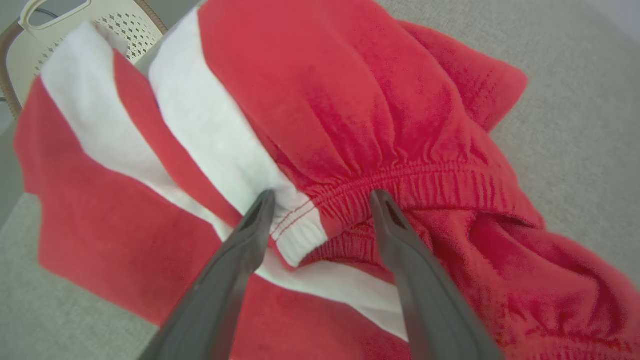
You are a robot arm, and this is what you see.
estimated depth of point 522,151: 14.5 centimeters
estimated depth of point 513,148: 14.5 centimeters
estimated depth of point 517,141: 14.7 centimeters
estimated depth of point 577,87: 16.7 centimeters
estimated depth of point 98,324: 11.3 centimeters
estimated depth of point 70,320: 11.4 centimeters
